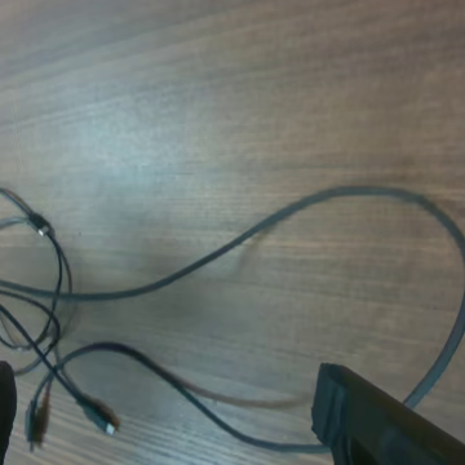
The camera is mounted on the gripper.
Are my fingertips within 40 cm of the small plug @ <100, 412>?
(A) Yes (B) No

A

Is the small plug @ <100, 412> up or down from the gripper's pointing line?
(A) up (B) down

B

